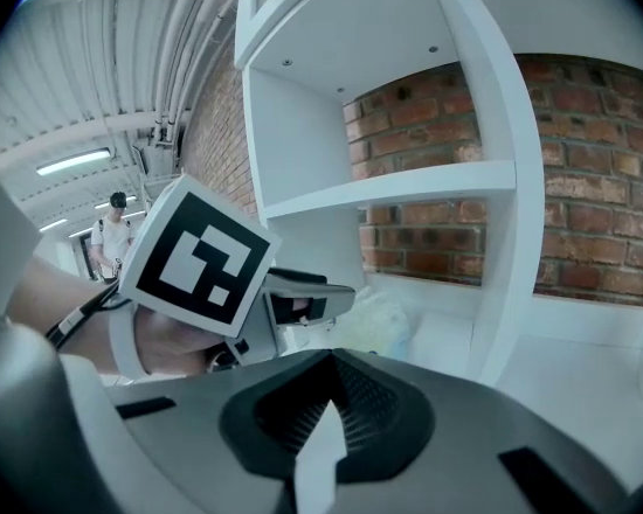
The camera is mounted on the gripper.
camera to the surface at (334,111) longer than camera to the surface at (289,109)?

Yes

Along the viewing direction, how far away is the surface at (365,187)?

It's about 0.123m away.

Answer this for the image: the surface at (403,263) closer to the camera than the surface at (365,252)?

Yes

